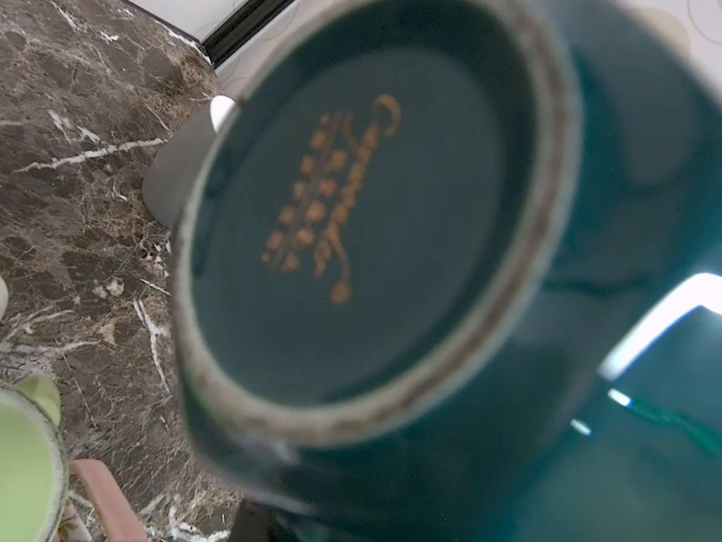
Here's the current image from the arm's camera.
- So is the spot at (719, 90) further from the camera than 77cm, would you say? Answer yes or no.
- no
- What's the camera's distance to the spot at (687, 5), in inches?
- roughly 20.2in
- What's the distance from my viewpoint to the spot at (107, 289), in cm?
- roughly 30.2cm
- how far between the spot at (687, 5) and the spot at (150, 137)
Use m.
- roughly 0.567m
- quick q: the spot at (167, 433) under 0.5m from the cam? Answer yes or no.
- yes
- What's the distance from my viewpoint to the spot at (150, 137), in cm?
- roughly 41.5cm
